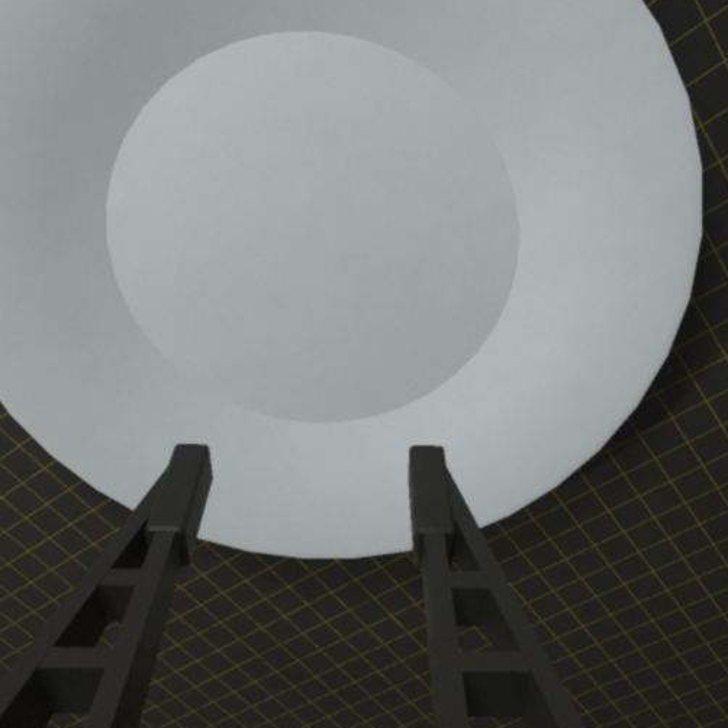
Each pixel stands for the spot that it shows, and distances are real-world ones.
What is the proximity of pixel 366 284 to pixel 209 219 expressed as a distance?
0.054m

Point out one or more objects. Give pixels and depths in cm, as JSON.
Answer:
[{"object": "plate", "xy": [319, 221], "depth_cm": 24.1}]

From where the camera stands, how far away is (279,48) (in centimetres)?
21.6

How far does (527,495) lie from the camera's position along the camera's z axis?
0.886 feet

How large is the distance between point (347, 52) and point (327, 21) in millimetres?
10

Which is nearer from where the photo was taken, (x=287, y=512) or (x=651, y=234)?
(x=651, y=234)

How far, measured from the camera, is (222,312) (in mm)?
258

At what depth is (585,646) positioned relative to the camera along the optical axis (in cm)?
33.9

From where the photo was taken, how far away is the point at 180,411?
27.4 cm

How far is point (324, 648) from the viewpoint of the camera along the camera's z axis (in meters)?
0.346

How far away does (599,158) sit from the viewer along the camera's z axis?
0.219 metres

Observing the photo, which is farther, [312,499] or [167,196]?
[312,499]

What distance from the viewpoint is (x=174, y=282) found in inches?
9.96

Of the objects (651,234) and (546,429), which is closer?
(651,234)

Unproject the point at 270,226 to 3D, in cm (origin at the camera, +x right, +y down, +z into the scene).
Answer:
(-3.0, -4.4, 24.2)

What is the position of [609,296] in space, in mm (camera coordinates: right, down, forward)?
(77, -21, 239)

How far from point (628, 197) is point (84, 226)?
6.56 inches

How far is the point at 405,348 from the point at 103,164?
0.113m
